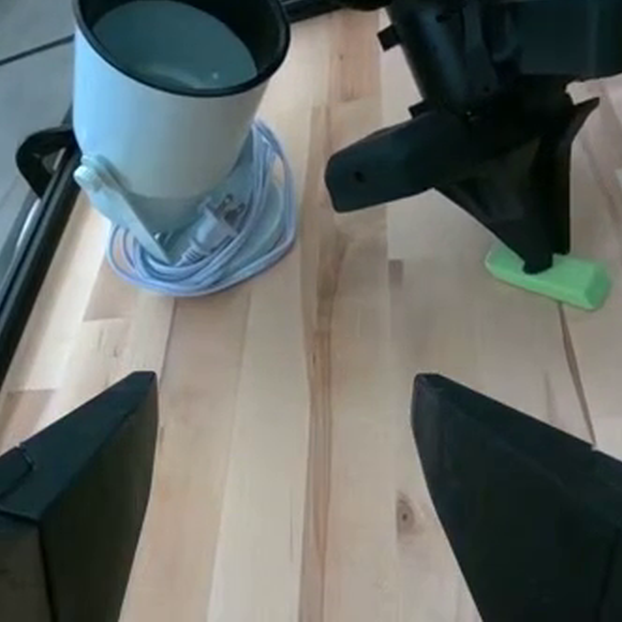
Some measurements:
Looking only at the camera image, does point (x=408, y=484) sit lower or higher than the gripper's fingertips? lower
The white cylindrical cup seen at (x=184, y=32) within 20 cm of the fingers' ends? no
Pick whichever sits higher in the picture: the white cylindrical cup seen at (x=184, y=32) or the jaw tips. the white cylindrical cup seen at (x=184, y=32)
